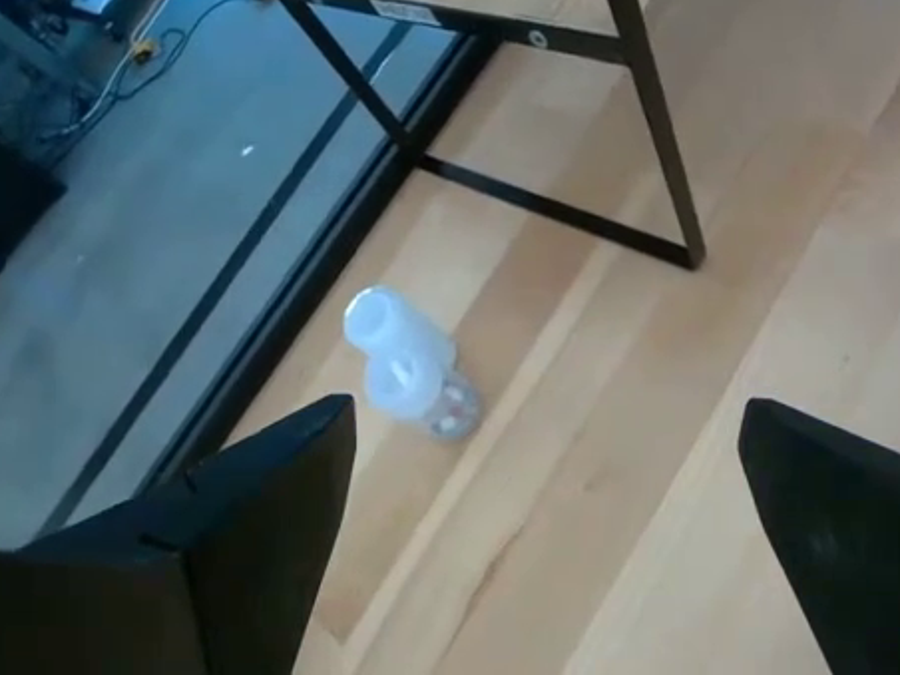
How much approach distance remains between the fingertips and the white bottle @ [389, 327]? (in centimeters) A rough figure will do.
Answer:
19cm
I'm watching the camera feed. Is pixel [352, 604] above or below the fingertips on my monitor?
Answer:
below
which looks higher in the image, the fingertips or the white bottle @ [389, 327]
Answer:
the white bottle @ [389, 327]
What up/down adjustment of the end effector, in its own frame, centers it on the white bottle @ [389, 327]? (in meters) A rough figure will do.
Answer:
down: 0.05m
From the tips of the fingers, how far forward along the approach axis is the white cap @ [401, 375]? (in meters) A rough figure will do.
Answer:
0.17m
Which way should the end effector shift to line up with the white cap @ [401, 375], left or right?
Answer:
left
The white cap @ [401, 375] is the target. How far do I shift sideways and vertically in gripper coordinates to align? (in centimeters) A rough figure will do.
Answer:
left: 5cm, then down: 7cm
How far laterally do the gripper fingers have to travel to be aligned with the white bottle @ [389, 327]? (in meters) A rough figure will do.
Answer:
left: 0.06m
